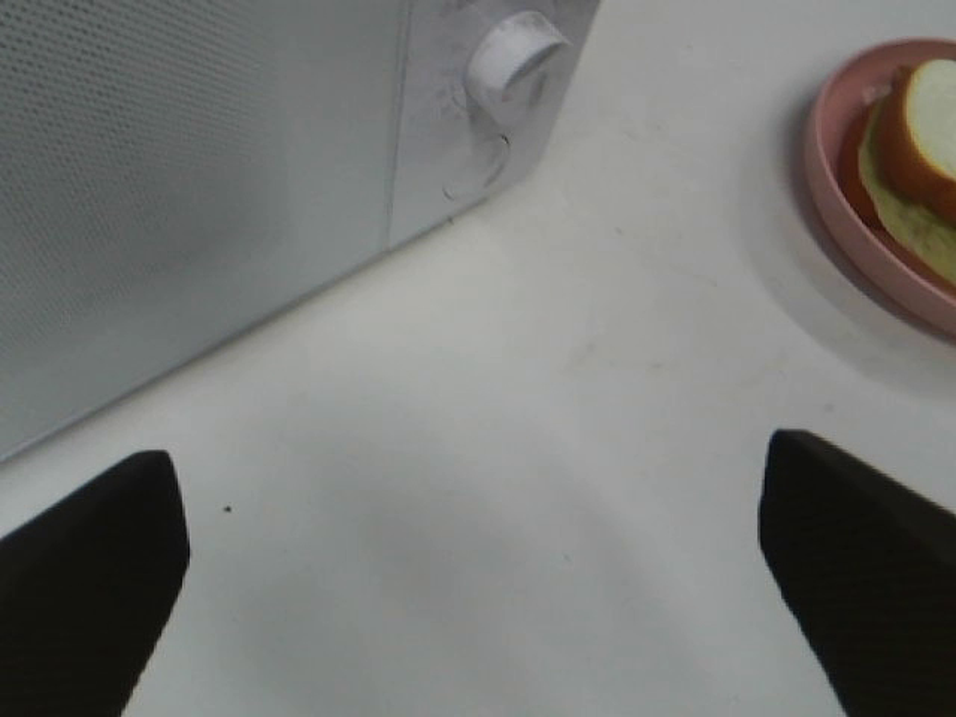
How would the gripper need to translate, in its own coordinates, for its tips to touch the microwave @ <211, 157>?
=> Left by 0.075 m, up by 0.042 m, forward by 0.120 m.
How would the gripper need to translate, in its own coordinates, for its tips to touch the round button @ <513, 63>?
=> Right by 0.016 m, up by 0.066 m, forward by 0.173 m.
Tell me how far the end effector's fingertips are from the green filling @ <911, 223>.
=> 0.332 m.
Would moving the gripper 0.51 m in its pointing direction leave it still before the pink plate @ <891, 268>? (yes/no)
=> No.
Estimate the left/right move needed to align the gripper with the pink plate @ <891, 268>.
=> Right by 0.200 m.
